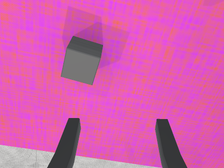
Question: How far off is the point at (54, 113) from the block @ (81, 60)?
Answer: 10.4 centimetres

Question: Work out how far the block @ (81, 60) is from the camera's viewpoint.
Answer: 18.6 centimetres

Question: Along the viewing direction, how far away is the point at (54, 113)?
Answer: 26.1 centimetres

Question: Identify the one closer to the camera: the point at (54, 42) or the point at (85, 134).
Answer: The point at (54, 42)

